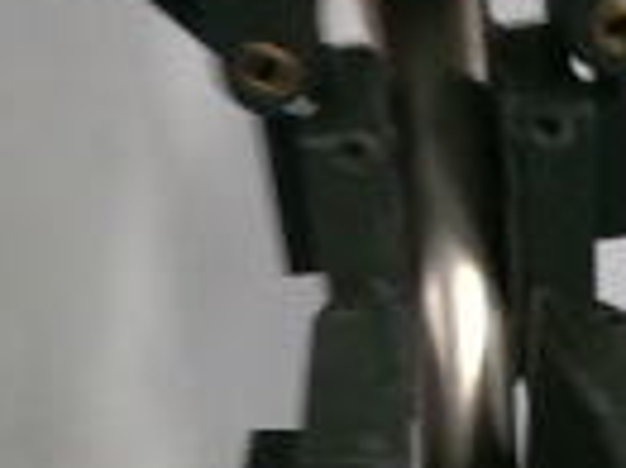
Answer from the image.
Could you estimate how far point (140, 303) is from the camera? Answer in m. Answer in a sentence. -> Relative to the camera, point (140, 303) sits at a depth of 0.175 m.
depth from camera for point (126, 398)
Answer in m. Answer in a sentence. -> Point (126, 398) has a depth from the camera of 0.168 m.
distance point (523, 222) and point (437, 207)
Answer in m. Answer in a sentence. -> The Euclidean distance from point (523, 222) to point (437, 207) measures 0.010 m.
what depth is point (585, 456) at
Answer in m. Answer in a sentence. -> Point (585, 456) is at a depth of 0.075 m.
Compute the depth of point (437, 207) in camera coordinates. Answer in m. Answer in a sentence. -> Point (437, 207) appears at a camera distance of 0.102 m.
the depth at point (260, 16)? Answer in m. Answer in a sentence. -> The camera sees point (260, 16) at a depth of 0.087 m.
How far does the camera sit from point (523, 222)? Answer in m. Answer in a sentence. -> Along the camera's viewing axis, point (523, 222) is 0.094 m out.
